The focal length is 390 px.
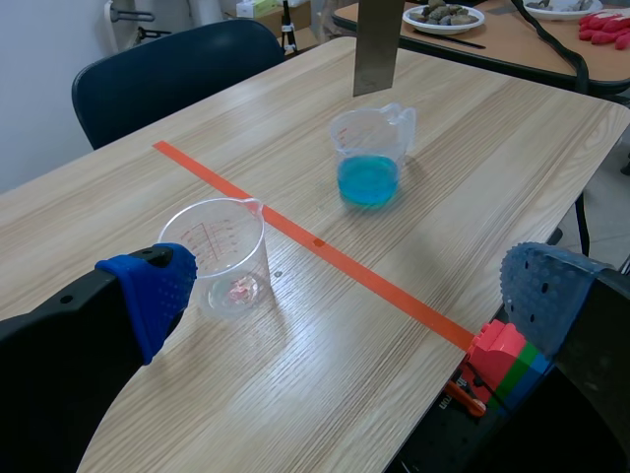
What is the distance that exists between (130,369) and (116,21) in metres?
2.384

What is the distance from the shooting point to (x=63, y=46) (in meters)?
1.893

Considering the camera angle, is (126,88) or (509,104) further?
(126,88)

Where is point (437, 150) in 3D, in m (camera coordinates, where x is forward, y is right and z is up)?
(0.545, 0.168, 0.133)

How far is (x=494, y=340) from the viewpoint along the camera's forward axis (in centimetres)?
30.3

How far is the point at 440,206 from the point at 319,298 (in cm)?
19.4

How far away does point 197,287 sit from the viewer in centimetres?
30.8

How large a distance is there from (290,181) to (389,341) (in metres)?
0.260

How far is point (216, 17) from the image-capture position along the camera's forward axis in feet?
7.492

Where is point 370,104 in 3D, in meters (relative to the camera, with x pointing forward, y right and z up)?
(0.652, 0.089, 0.235)

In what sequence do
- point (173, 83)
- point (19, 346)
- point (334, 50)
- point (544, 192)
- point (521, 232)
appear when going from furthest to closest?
point (334, 50) > point (173, 83) > point (544, 192) > point (521, 232) > point (19, 346)

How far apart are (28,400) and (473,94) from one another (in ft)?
2.374

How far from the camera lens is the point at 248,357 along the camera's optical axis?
344 millimetres

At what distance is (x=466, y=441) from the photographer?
0.479 metres

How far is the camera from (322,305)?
1.235 feet

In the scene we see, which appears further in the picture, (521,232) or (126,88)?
(126,88)

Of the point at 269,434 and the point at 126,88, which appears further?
the point at 126,88

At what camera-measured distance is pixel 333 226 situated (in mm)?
451

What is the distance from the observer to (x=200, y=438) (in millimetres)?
299

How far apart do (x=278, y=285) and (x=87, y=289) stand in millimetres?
321

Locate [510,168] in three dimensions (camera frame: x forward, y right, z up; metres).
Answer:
(0.506, 0.253, 0.100)

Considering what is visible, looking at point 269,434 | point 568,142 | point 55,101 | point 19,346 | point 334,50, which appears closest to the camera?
point 19,346

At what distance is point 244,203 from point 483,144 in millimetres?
375
